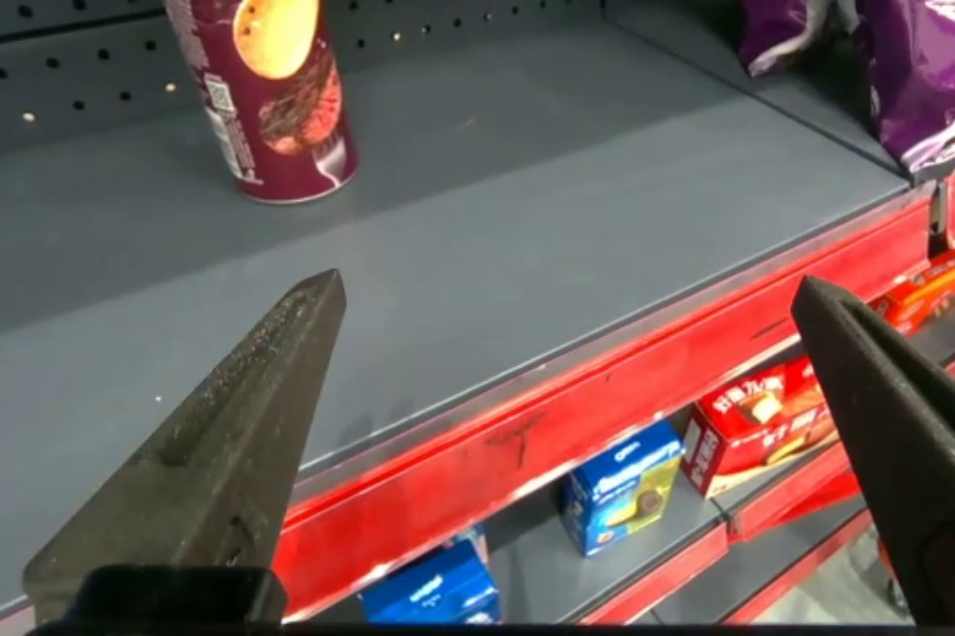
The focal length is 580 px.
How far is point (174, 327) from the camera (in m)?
0.22
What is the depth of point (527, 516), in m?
0.58
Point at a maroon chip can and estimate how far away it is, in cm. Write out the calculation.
Location: (259, 53)
Opposite edges: (206, 108), (338, 74)
Apparent size = √((338 − 206)² + (108 − 74)²) = 136 px
Physical size ≈ 5.8 cm
Depth = focal length × physical size / apparent size = 580 × 5.8 / 136 = 24.7 cm
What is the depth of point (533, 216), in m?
0.29
